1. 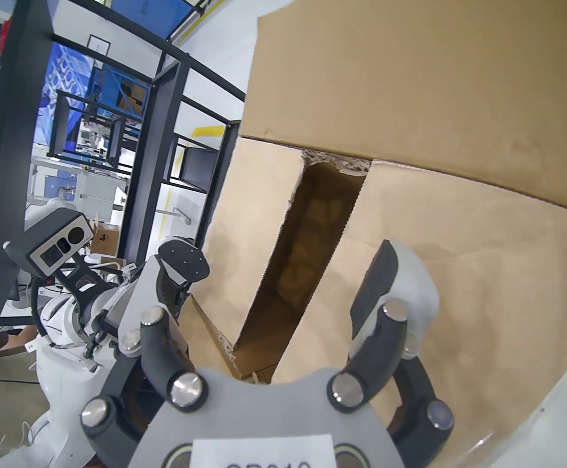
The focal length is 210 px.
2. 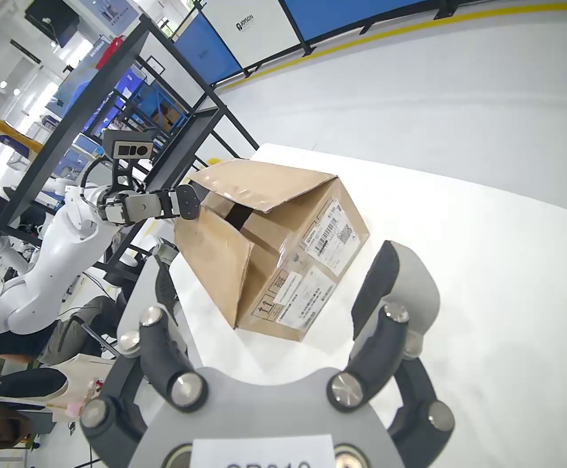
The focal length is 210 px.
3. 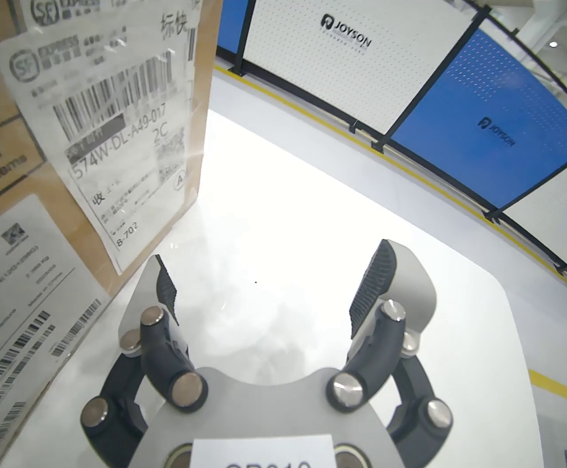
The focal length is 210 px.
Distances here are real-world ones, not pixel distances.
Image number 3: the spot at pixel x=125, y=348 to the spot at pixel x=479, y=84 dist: 246.6 cm
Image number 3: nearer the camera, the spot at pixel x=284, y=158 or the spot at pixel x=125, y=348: the spot at pixel x=125, y=348
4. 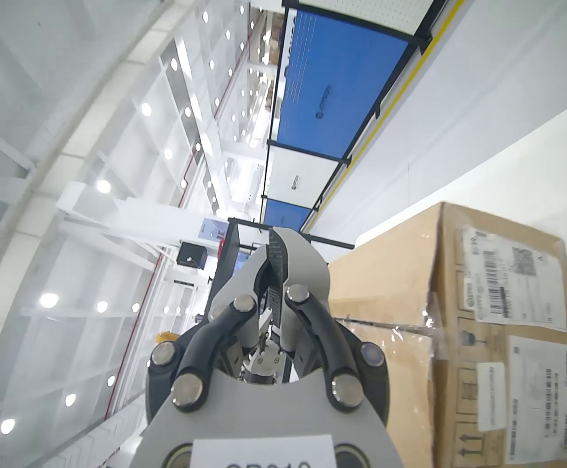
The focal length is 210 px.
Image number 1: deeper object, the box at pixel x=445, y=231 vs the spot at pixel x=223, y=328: the spot at pixel x=223, y=328
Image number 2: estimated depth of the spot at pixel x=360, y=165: 48.1 cm
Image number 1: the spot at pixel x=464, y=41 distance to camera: 9.9 cm
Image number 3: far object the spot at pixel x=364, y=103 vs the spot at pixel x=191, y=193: the spot at pixel x=364, y=103
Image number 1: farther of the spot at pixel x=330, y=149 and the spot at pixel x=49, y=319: the spot at pixel x=49, y=319
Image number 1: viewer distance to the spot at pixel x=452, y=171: 10.9 cm
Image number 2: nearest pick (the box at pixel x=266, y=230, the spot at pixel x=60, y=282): the box at pixel x=266, y=230
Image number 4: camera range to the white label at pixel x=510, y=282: 17.4 cm
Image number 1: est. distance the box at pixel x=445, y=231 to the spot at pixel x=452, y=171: 3.1 cm
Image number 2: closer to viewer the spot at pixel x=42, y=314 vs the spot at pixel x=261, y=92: the spot at pixel x=42, y=314
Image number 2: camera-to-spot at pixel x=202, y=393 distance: 5.5 cm
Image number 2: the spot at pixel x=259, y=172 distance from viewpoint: 36.1 cm
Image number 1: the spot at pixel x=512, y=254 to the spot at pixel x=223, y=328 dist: 25.8 cm
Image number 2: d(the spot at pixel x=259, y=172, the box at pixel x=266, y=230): 11.1 cm
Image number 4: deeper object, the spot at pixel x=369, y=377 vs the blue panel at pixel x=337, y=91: the blue panel at pixel x=337, y=91
